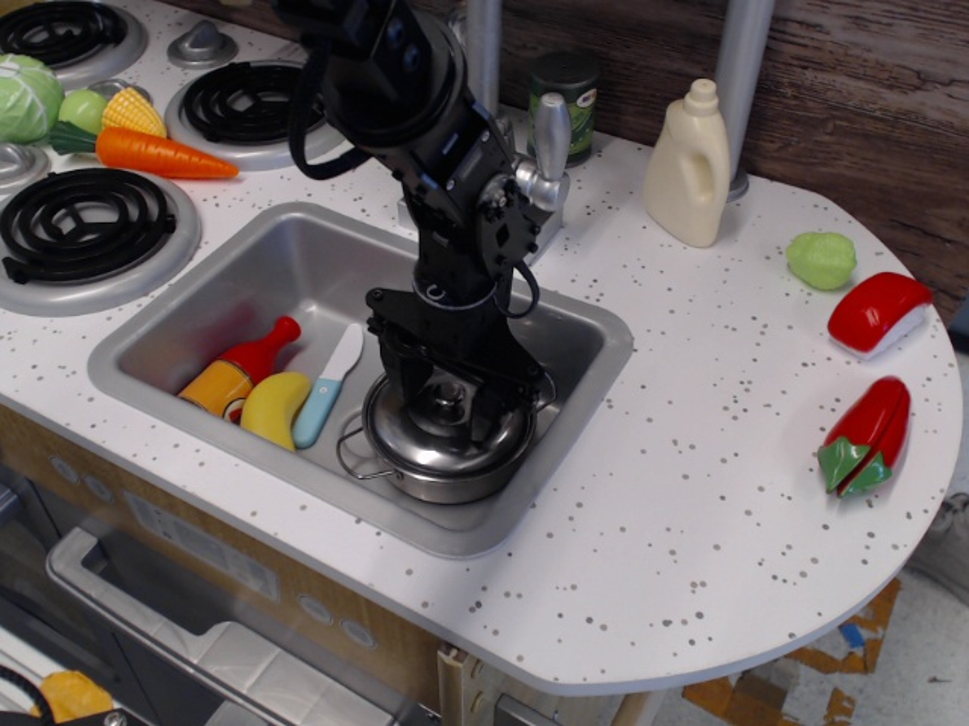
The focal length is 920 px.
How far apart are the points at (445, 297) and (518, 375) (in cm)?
5.9
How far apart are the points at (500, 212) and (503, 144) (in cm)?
3.0
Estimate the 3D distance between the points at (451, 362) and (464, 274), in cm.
8.2
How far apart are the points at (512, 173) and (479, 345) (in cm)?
10.9
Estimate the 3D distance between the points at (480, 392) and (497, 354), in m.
0.02
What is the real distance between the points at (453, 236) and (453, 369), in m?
0.10
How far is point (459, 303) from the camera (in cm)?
42.2
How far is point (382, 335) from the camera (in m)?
0.48
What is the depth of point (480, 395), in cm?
46.9
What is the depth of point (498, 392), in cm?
46.6
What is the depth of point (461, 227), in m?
0.40
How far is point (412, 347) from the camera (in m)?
0.49
